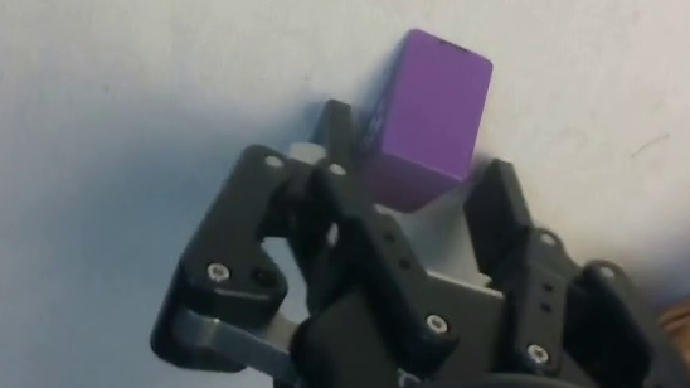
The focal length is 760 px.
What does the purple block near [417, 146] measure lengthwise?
~57 mm.
